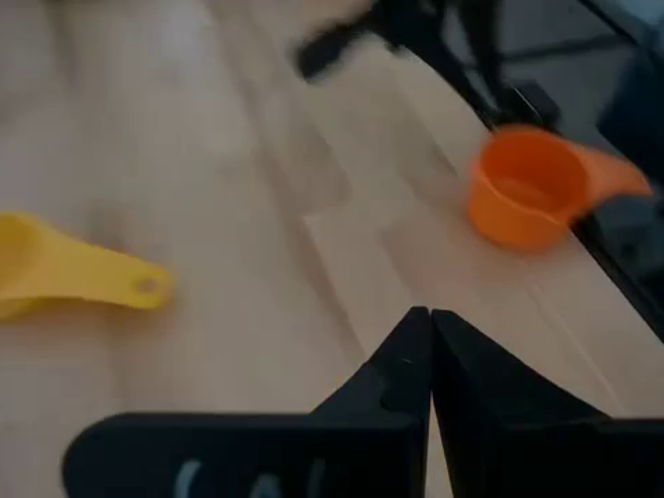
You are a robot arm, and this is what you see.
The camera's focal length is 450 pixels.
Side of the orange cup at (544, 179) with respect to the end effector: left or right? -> Right.
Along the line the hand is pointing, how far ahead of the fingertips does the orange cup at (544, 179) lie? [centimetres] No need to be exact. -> 26 cm.
